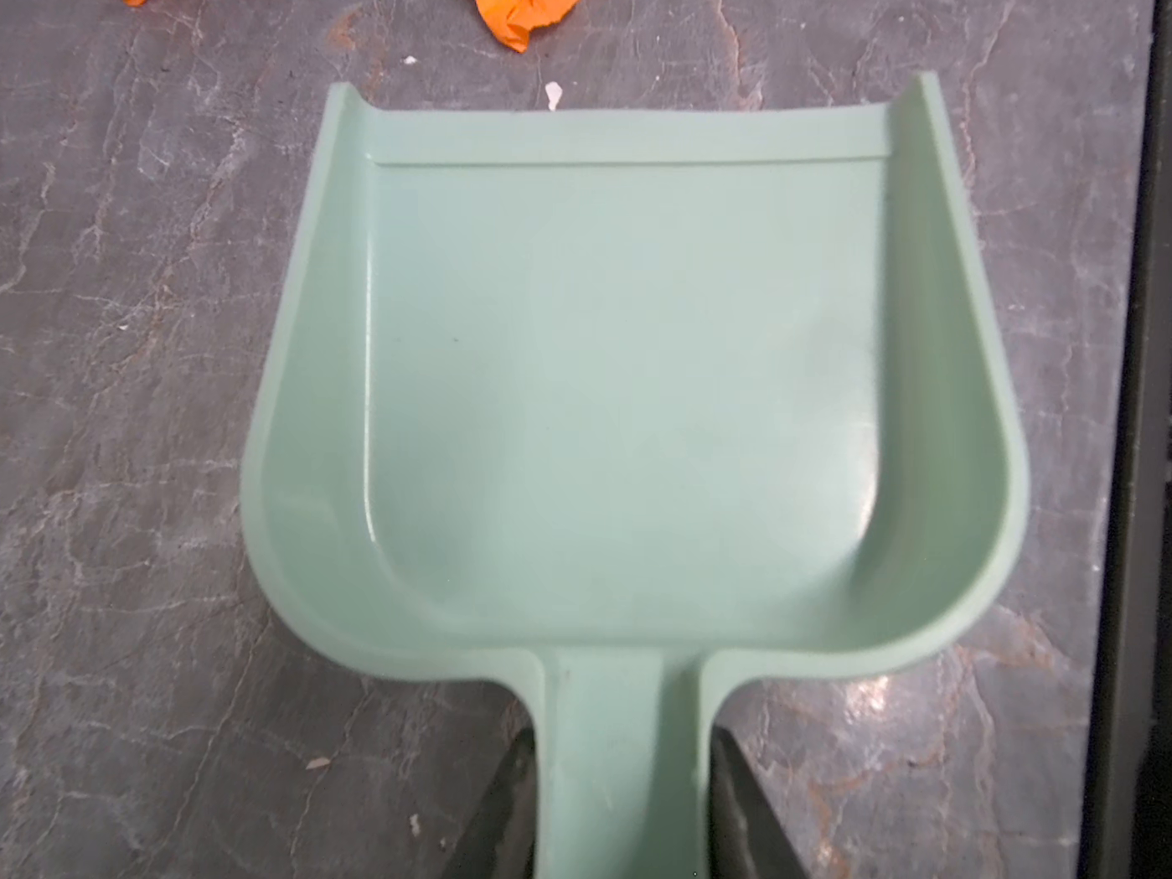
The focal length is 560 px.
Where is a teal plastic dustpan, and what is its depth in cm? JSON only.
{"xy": [635, 463], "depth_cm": 12.7}
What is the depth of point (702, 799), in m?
0.080
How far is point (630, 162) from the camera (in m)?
0.141
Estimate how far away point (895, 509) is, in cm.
11.9
